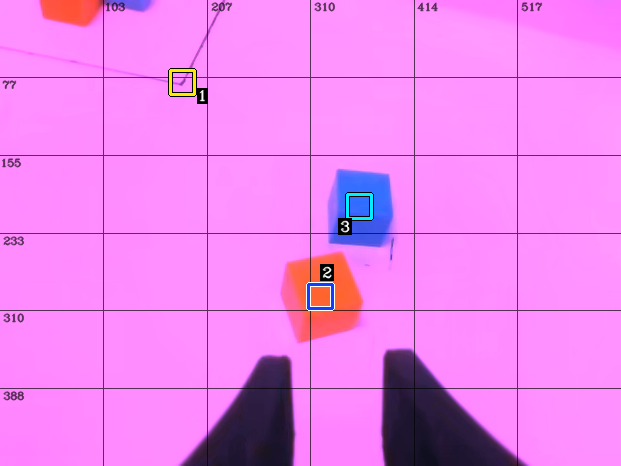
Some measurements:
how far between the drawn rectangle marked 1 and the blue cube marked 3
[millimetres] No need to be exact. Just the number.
230
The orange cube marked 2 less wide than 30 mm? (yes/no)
No.
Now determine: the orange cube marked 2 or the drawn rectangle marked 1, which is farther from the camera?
drawn rectangle
